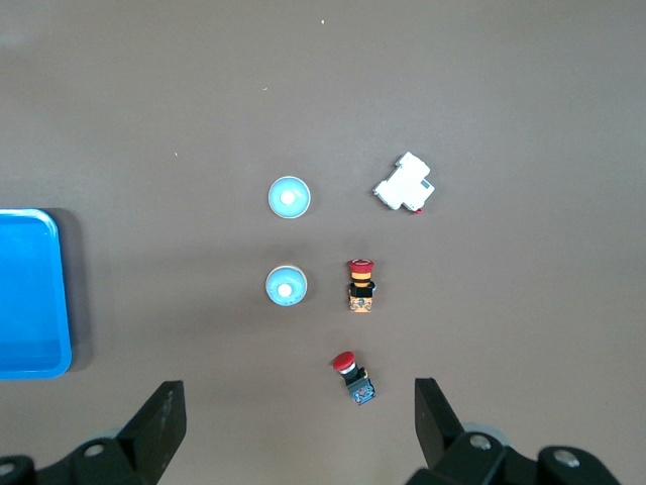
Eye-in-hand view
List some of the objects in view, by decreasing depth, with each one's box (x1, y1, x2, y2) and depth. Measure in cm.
- blue plastic tray: [0, 209, 72, 380], 62.3 cm
- small toy figure: [333, 352, 375, 405], 60.8 cm
- small toy figure: [348, 259, 375, 312], 59.1 cm
- white toy car: [373, 153, 435, 213], 56.5 cm

